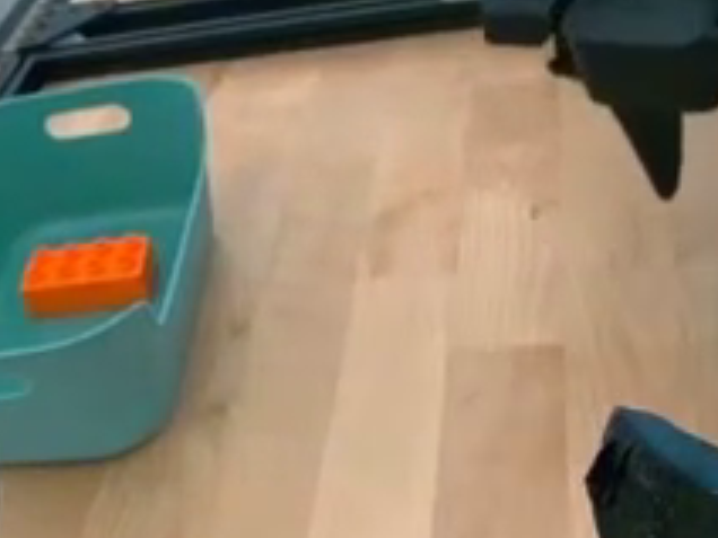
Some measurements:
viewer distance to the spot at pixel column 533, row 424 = 44.2 centimeters
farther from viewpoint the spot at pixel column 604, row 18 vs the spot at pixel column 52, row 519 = The spot at pixel column 52, row 519
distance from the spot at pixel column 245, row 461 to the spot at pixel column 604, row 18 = 22.0 centimeters
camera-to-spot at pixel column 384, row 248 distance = 54.4 centimeters
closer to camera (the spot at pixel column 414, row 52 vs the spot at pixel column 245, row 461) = The spot at pixel column 245, row 461
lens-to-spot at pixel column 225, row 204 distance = 59.8 centimeters
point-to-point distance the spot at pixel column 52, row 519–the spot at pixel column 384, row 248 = 20.6 centimeters
